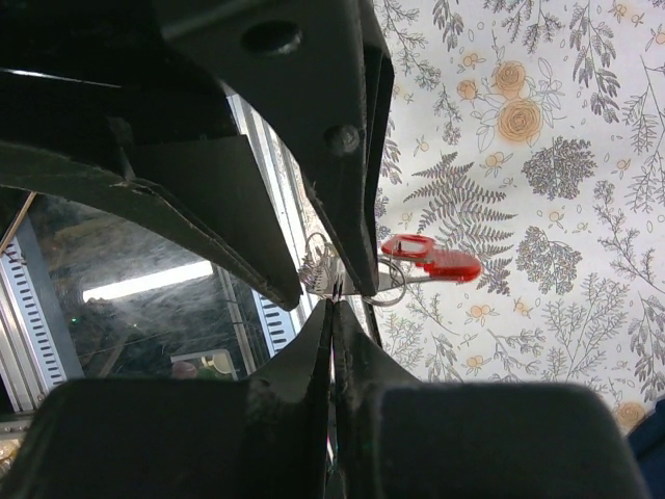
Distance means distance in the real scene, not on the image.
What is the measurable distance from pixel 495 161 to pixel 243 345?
1.173 ft

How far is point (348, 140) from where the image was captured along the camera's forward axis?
8.3 centimetres

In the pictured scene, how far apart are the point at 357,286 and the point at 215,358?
43.0 cm

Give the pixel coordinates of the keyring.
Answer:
(384,286)

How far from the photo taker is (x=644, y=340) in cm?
39.5

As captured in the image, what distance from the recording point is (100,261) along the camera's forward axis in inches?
21.24

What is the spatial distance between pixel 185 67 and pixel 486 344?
418 mm

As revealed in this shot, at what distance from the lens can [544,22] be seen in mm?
364

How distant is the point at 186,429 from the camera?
32 millimetres

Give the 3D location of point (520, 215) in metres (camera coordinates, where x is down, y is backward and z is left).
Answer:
(-0.038, -0.401, -0.182)

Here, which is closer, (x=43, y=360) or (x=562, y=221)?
(x=562, y=221)

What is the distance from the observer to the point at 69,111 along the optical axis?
73mm

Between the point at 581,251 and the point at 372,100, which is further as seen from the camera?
the point at 581,251

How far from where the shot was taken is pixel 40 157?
0.07 meters

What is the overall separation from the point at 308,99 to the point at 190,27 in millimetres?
23

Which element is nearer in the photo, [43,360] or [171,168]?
[171,168]

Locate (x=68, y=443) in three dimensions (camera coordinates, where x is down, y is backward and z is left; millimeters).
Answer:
(15, -31, 21)

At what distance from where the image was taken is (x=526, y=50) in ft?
1.22
